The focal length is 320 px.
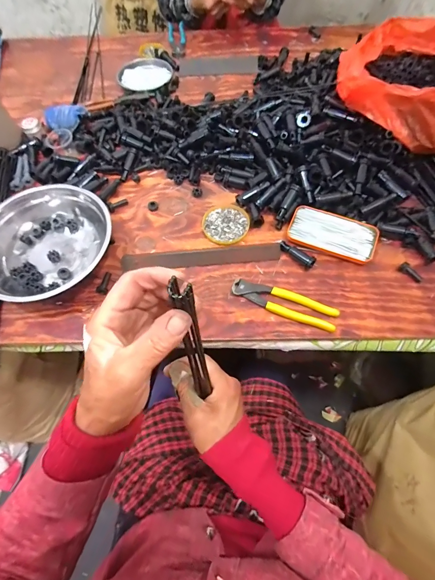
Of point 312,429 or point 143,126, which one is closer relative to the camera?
point 312,429

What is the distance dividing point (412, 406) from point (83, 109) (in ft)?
3.316

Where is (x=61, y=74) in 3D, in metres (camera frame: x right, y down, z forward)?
(-0.427, -0.588, 0.869)

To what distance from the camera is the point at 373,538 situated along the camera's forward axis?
84.9 cm

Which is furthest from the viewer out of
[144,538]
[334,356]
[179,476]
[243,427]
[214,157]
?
[334,356]

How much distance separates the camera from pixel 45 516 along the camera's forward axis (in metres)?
0.273

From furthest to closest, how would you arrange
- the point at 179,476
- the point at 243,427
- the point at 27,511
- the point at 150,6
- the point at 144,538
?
the point at 150,6, the point at 179,476, the point at 144,538, the point at 243,427, the point at 27,511

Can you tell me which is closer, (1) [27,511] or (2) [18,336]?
(1) [27,511]

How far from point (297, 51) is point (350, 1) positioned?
3.604ft

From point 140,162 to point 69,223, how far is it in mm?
190

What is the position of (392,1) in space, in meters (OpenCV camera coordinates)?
(0.698, -1.154, 1.272)

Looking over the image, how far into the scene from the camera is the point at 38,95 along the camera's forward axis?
804 millimetres

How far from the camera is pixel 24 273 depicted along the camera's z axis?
0.533 m

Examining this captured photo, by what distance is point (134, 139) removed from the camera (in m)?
0.655

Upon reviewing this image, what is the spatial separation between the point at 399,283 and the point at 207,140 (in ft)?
1.420

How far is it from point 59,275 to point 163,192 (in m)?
0.248

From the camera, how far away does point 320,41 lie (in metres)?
0.869

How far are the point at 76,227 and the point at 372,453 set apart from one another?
3.145 feet

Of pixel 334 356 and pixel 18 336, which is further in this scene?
pixel 334 356

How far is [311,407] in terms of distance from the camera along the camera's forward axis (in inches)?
45.69

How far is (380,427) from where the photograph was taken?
2.921 ft

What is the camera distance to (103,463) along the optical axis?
278mm

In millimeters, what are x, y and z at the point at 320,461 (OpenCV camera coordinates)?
(170, 281, 521)
